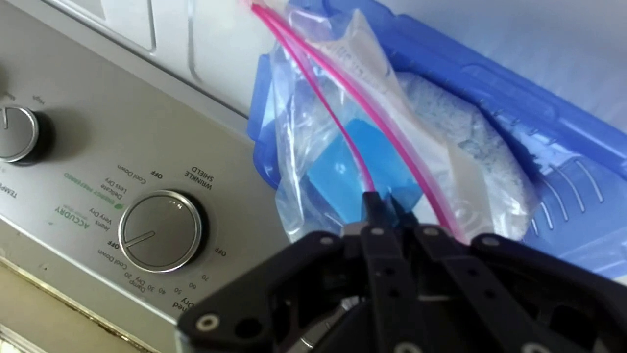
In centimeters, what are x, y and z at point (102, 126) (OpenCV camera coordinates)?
(-19.6, -4.7, 33.0)

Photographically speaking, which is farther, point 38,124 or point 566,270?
point 38,124

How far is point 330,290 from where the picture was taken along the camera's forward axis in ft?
0.40

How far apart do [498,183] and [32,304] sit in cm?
62.8

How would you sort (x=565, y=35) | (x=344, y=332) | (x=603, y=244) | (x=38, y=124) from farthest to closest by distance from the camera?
1. (x=38, y=124)
2. (x=603, y=244)
3. (x=565, y=35)
4. (x=344, y=332)

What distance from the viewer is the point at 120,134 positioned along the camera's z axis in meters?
0.33

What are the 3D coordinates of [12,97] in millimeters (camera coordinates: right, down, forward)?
(-279, -74, 330)

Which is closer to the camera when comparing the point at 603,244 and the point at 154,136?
the point at 603,244

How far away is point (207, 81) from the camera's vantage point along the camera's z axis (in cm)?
33.7

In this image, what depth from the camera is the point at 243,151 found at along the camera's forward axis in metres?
0.33

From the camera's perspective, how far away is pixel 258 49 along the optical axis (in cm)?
28.3

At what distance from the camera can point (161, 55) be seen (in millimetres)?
336

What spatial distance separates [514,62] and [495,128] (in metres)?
0.05

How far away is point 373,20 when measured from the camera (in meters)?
0.17

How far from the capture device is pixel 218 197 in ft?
1.06

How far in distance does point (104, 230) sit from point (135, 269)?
44mm

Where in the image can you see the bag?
(417, 124)

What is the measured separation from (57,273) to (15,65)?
30.3 centimetres
